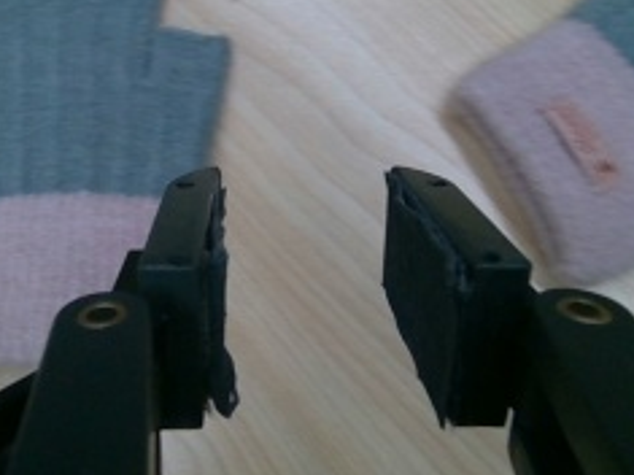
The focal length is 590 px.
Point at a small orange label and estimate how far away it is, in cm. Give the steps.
Pixel: (584, 141)
Edges: (555, 100), (611, 183)
Span in pixels = √((611 - 555)² + (183 - 100)²) = 100 px
Actual span ≈ 3.1 cm
Depth = focal length · actual span / span in pixels = 590 · 3.1 / 100 = 18.3 cm
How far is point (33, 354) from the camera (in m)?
0.18
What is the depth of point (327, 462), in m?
0.18
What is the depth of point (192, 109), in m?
0.20
